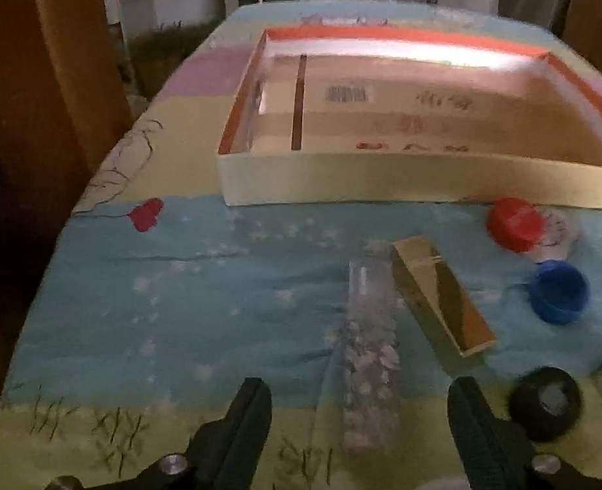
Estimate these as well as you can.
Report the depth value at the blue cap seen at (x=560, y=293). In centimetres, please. 15.6 cm.
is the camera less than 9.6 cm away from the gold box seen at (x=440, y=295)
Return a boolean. False
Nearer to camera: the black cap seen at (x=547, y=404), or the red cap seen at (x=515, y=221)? The black cap.
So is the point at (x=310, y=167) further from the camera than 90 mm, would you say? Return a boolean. True
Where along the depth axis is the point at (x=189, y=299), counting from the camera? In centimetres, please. 17.6 cm.
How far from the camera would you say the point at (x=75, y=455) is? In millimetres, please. 126 mm.
